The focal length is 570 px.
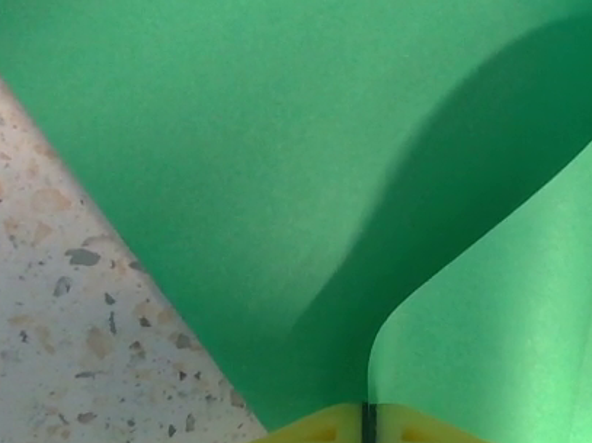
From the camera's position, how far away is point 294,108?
0.323ft

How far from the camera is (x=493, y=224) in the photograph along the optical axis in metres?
0.104

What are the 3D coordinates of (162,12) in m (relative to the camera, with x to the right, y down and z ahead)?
(-0.021, -0.034, 0.095)

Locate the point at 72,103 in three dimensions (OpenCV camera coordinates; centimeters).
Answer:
(-3.6, -1.9, 9.5)

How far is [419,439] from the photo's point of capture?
0.250 feet

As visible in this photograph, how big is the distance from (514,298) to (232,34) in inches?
2.68

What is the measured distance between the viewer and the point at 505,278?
0.100 m

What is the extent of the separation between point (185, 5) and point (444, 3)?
0.045 meters

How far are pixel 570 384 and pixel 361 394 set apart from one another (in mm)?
42

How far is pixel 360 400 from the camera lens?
10.4 cm

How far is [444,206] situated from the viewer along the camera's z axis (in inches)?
4.03

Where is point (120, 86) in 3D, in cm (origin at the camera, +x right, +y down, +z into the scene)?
(-2.8, -2.2, 9.6)

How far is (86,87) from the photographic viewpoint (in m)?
0.095

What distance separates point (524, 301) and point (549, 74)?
0.043m

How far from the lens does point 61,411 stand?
0.329 ft

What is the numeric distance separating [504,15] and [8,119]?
8.6cm

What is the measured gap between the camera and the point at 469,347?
3.98 inches

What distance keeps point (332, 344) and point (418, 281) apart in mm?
20
